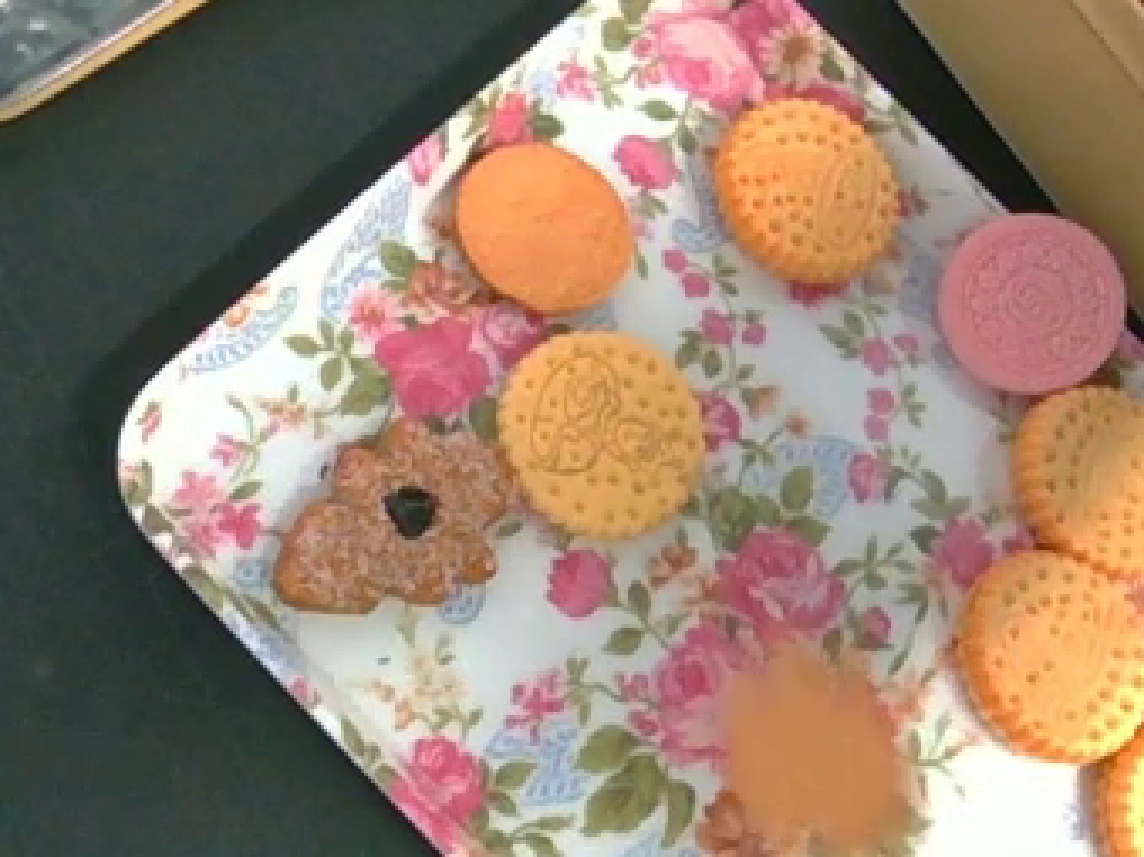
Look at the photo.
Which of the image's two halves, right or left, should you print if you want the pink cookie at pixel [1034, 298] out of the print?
left
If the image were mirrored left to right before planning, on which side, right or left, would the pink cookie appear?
left
